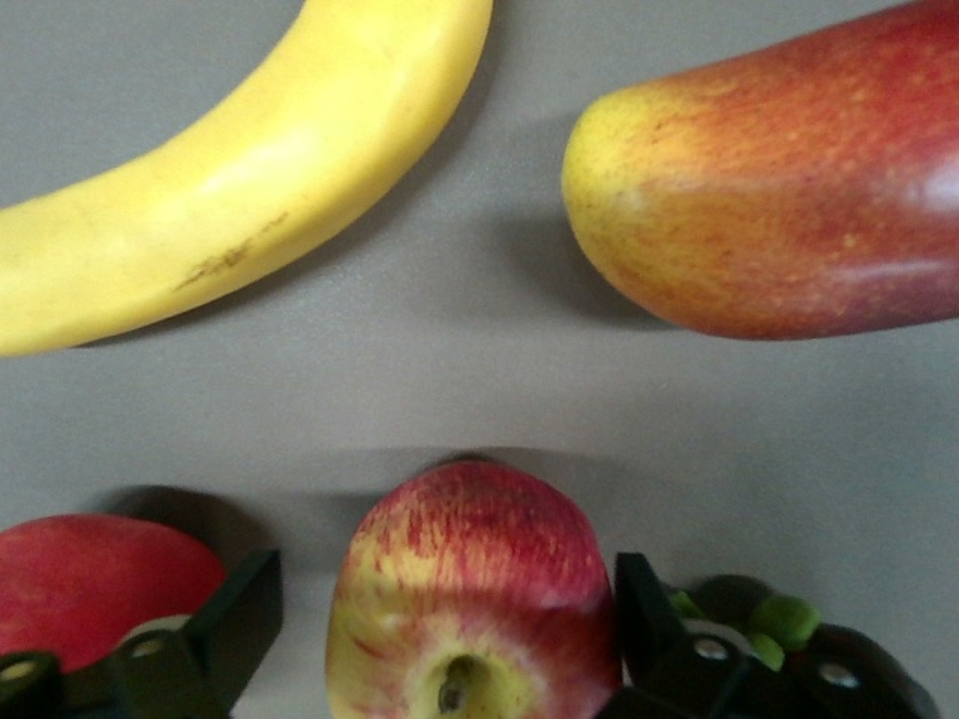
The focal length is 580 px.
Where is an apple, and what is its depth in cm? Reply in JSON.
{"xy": [474, 610], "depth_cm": 11.4}
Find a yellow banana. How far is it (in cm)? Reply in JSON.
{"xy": [128, 247], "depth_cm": 13.0}
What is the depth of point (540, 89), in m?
0.153
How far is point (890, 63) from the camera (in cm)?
10.2
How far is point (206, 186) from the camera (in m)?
0.125
